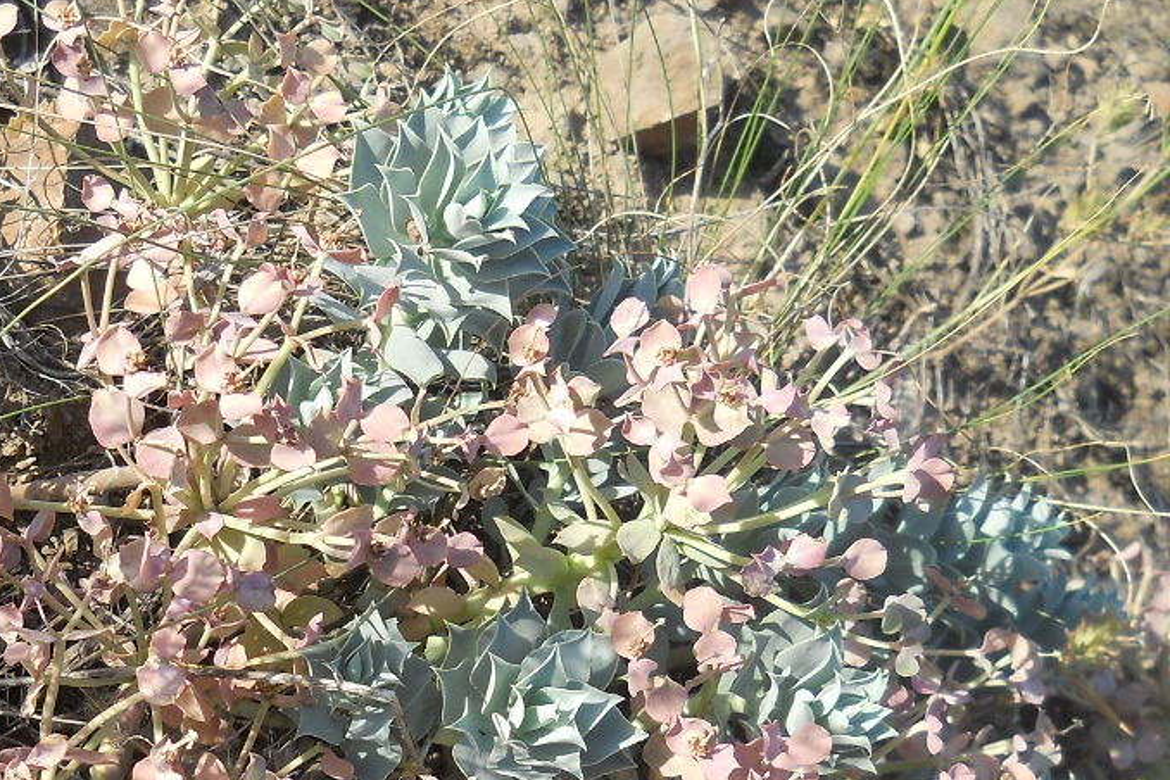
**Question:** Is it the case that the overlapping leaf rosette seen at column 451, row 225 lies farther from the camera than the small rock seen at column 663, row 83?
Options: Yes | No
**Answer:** No

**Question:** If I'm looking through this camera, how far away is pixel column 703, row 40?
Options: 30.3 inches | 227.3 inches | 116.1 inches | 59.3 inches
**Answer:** 30.3 inches

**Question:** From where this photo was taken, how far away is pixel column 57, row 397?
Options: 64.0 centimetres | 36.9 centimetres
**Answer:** 64.0 centimetres

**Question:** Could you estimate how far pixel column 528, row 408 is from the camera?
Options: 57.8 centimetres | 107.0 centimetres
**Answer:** 57.8 centimetres

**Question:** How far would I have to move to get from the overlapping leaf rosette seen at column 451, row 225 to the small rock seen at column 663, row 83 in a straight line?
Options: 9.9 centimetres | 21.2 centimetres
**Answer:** 21.2 centimetres

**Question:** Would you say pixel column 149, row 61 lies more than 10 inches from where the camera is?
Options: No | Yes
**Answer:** Yes

